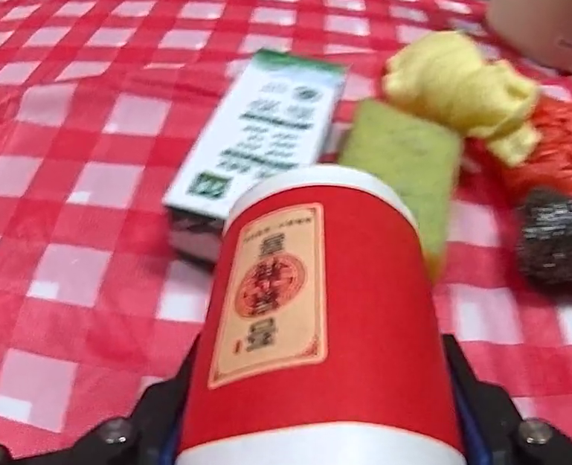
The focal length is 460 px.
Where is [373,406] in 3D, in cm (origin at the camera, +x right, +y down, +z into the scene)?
(1.3, 2.7, 6.6)

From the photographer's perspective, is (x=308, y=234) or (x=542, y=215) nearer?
(x=308, y=234)

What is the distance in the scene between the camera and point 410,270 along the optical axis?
94 mm

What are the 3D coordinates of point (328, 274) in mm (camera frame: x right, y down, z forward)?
(8, 8, 84)

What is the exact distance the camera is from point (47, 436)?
144 millimetres

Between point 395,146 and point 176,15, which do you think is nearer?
point 395,146

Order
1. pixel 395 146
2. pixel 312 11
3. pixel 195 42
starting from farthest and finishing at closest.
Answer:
pixel 312 11
pixel 195 42
pixel 395 146

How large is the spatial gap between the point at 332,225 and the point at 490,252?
15.7 centimetres

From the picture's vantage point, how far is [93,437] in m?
0.07

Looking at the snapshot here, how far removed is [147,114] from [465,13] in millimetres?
367

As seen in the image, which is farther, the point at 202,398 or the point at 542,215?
the point at 542,215

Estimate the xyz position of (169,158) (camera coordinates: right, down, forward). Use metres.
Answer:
(-0.063, -0.040, 0.240)

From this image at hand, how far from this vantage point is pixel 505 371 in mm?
175

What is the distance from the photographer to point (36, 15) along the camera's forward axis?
350mm

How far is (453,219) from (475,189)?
3.2 cm

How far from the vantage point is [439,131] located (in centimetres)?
24.1

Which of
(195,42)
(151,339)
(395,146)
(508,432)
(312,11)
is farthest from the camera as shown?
(312,11)

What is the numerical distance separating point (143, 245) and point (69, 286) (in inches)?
1.57

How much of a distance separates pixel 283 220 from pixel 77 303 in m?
0.13

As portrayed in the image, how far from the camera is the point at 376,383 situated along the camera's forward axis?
69 millimetres

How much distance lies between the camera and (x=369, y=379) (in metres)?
0.07

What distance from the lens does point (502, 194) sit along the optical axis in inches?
9.69
